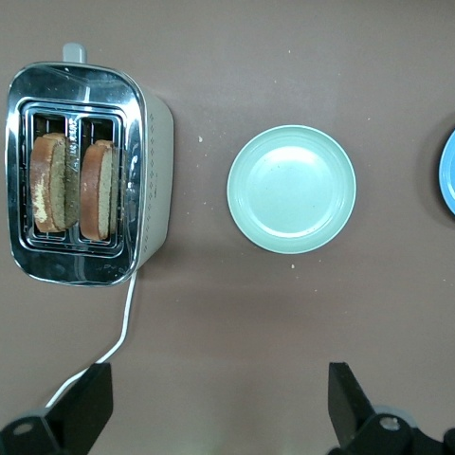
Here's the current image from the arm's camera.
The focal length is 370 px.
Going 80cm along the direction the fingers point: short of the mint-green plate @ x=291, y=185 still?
no
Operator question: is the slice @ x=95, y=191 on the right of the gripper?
no
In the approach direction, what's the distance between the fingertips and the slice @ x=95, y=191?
The slice @ x=95, y=191: 21.3cm.
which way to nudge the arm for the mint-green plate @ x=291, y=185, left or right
right
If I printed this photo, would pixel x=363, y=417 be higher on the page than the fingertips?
No.
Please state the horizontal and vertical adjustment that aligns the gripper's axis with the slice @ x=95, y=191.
The gripper should go 14.1cm left and 8.4cm up.
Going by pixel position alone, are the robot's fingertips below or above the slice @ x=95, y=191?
The robot's fingertips appear below the slice @ x=95, y=191 in the 2D image.
